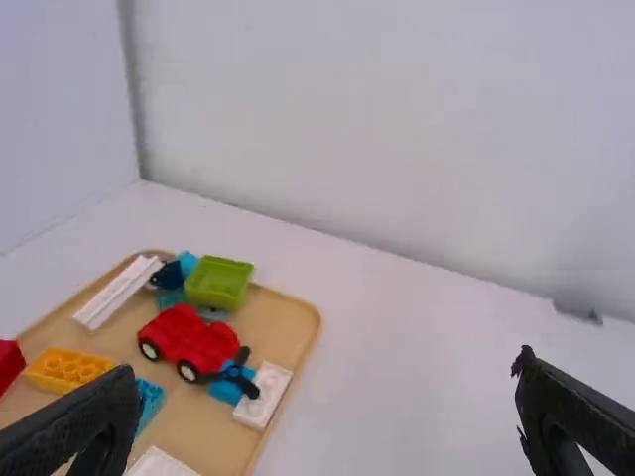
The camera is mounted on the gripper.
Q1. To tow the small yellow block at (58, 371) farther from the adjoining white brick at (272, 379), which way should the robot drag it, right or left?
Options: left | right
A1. left

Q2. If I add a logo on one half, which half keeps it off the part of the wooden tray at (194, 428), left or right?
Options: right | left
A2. right

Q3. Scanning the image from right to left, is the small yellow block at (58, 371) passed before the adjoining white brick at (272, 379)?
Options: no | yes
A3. no

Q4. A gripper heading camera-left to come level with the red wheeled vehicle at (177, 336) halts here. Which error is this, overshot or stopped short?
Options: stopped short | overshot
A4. stopped short

